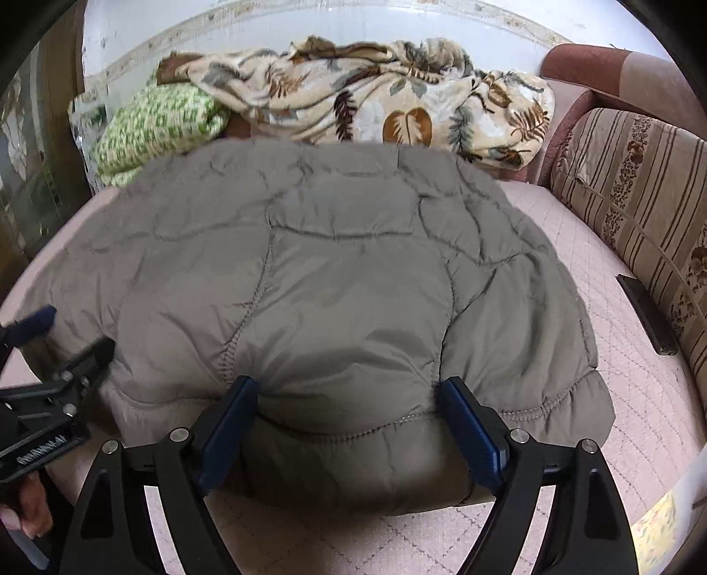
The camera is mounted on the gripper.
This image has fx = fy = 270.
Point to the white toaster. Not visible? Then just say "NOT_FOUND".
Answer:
NOT_FOUND
